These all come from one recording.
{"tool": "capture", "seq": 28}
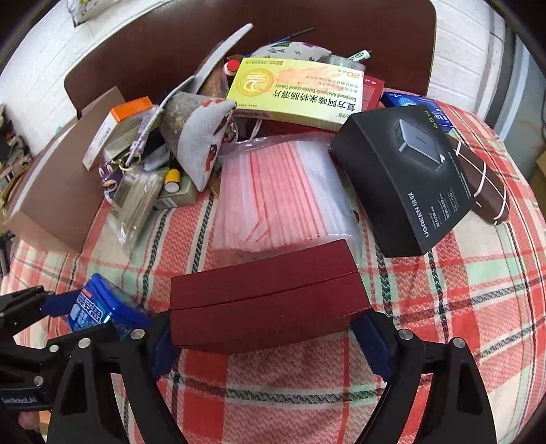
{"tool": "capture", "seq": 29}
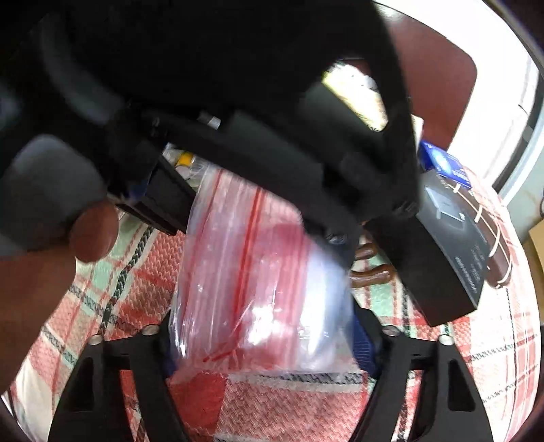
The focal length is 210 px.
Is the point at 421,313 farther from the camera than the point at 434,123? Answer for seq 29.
No
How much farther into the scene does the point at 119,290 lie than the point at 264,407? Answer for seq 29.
Approximately 39 mm.
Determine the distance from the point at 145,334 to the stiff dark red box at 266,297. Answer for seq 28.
~54 mm
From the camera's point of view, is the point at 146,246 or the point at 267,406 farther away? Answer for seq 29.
the point at 146,246
